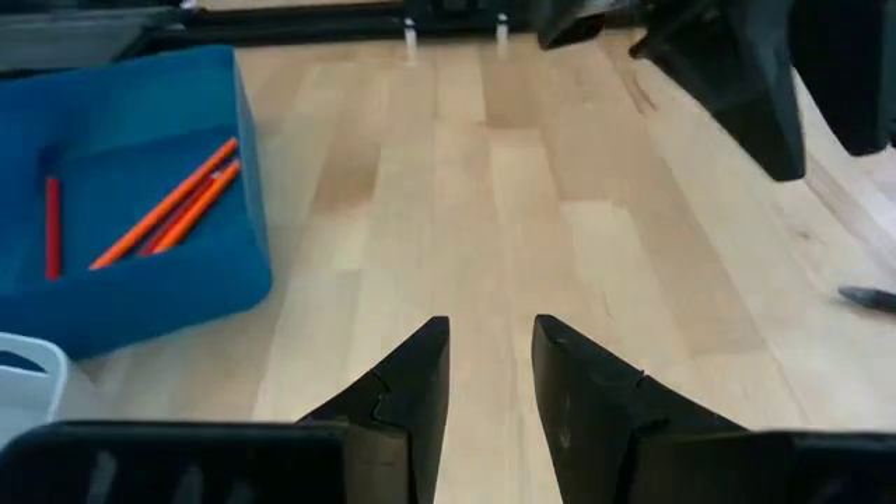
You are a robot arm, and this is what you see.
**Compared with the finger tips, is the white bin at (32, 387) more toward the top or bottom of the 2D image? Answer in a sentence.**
The white bin at (32, 387) is nearer the bottom of the 2D image than the finger tips.

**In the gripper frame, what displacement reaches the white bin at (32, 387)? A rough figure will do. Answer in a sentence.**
The gripper should go 8 inches to the left, 3 inches down and 3 inches forward.

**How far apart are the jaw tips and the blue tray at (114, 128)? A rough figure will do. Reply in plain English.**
Straight-line range from the fingertips to the blue tray: 17 inches.

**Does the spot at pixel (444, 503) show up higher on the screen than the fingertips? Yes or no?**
No.

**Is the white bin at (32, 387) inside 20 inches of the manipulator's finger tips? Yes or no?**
Yes.

